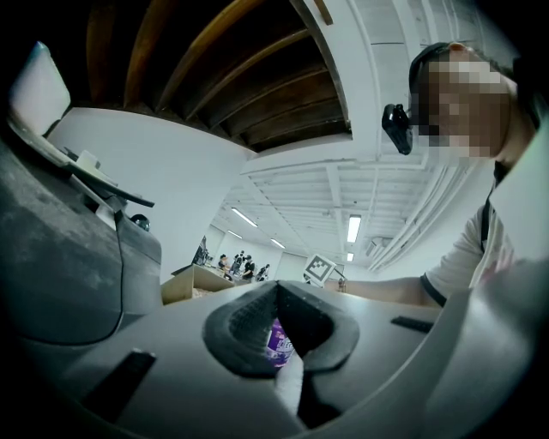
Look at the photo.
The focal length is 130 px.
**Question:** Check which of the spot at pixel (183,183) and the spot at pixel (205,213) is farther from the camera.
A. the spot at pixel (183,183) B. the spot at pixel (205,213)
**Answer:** B. the spot at pixel (205,213)

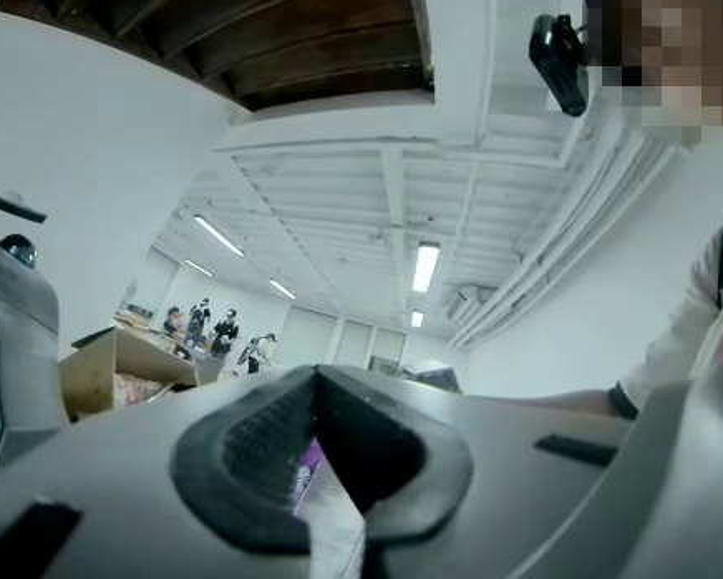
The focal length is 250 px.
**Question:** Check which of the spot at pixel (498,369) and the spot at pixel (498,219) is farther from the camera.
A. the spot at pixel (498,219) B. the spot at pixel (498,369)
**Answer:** B. the spot at pixel (498,369)

